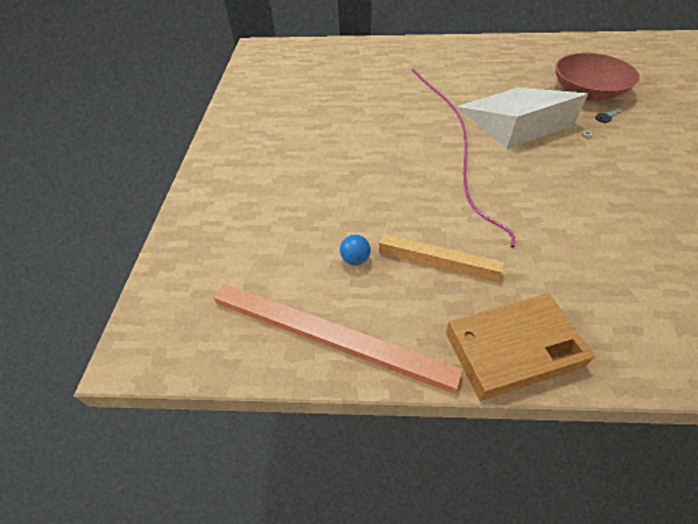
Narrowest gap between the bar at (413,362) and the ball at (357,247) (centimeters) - 6.8 cm
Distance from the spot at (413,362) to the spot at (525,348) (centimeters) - 9.2 cm
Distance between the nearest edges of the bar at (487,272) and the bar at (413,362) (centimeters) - 10.1 cm
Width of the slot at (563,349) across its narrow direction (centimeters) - 1.3 cm
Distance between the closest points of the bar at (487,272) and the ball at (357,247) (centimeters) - 1.1 cm
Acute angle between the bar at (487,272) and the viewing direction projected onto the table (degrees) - 68 deg
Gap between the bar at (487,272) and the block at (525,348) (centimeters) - 3.6 cm
